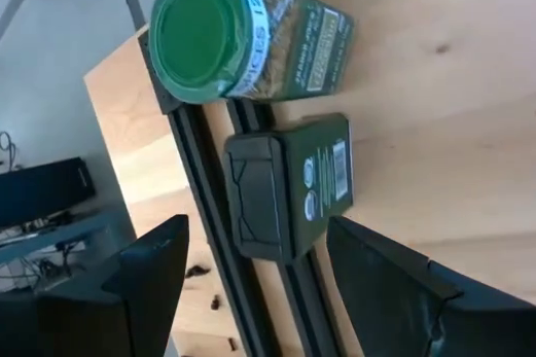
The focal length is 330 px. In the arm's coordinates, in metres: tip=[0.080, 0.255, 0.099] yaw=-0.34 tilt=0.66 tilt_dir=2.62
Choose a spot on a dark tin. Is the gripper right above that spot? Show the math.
Dark tin: at (293, 187)
Going straight down, the gripper lands at: (314, 196)
Offset right in the image ~ -0.004 m
Offset up in the image ~ 0.006 m
Image right, in the arm's axes = (cos(yaw), sin(yaw)) = (cos(-0.34), sin(-0.34)) = (0.943, -0.333)
Image up, in the arm's axes = (-sin(yaw), cos(yaw)) = (0.333, 0.943)
Move = offset right * image right + offset up * image up = -0.004 * (0.943, -0.333) + 0.006 * (0.333, 0.943) = (-0.002, 0.007) m
Target = tip + move = (0.080, 0.255) + (-0.002, 0.007) = (0.078, 0.262) m
Length of the move = sqrt((-0.002)**2 + 0.007**2) = 0.007 m
Lined up (within 0.02 m)? 0.007 < 0.02, so yes
